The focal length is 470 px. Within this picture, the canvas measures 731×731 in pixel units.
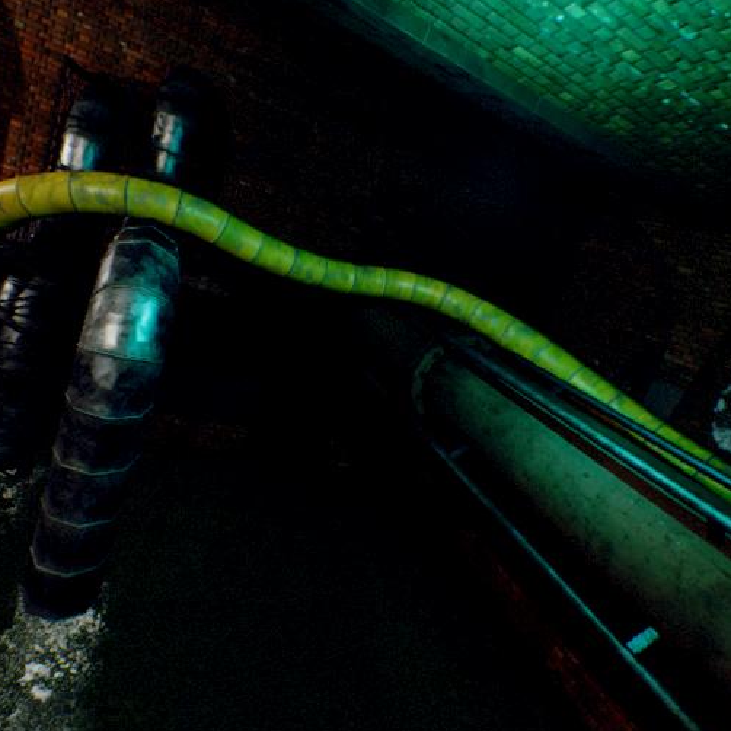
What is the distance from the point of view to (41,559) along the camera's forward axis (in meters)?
3.86

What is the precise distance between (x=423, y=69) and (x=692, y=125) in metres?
2.42

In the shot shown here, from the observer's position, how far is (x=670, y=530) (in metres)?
3.09

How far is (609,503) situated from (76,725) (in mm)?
7809

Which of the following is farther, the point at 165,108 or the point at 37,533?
the point at 165,108

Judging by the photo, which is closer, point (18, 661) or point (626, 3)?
point (626, 3)

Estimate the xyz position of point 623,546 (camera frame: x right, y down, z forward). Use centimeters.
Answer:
(172, 120, 323)

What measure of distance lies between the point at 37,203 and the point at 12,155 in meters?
3.40

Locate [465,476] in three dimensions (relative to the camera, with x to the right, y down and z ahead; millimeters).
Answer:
(952, 1058, 4577)

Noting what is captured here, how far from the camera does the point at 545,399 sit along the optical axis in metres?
3.93

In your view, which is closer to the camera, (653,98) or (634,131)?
(653,98)

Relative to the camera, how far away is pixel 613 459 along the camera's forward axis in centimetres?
362

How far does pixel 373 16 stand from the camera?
136 inches

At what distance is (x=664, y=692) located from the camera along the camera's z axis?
2849 mm

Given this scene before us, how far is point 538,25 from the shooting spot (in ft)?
10.9

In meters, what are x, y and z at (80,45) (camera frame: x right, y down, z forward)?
(-4.15, -4.66, 6.44)

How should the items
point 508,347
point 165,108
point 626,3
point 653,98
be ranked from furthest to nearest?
point 165,108 → point 508,347 → point 653,98 → point 626,3

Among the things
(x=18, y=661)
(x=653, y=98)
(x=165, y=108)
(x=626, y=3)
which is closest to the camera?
(x=626, y=3)

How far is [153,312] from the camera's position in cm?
359

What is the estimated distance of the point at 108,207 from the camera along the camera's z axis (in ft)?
15.0

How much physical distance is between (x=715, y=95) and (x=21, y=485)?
7761 mm

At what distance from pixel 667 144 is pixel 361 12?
10.4 feet

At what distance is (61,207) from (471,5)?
412 centimetres
